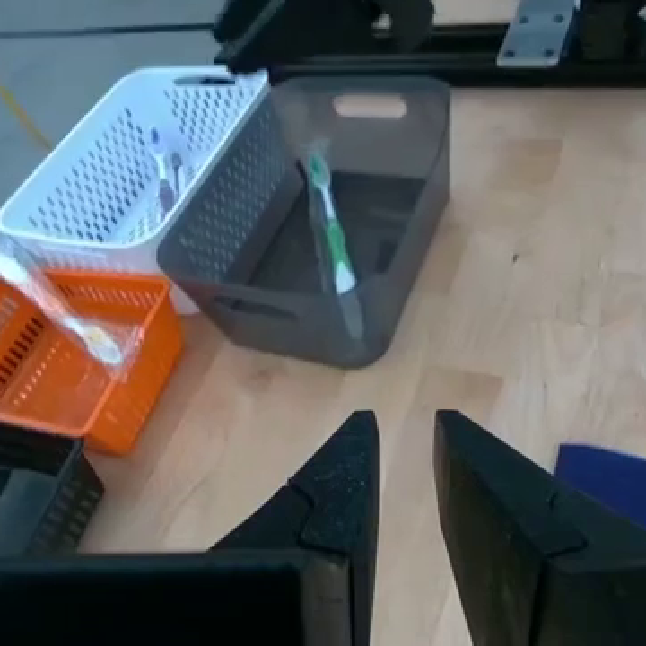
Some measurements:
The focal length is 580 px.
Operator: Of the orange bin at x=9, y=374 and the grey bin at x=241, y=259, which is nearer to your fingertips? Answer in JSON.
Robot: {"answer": "grey bin"}
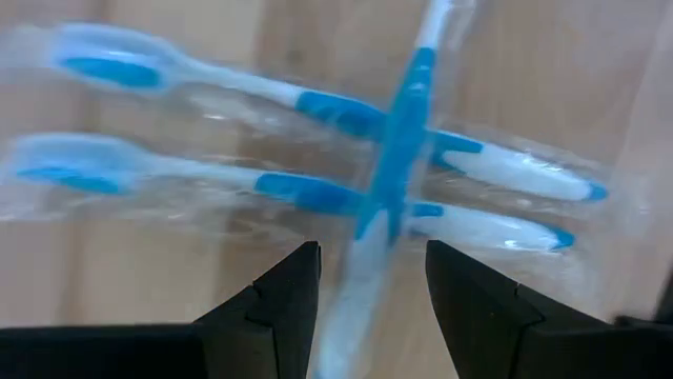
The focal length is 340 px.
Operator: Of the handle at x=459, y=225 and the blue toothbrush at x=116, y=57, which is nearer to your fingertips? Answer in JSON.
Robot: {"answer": "handle"}
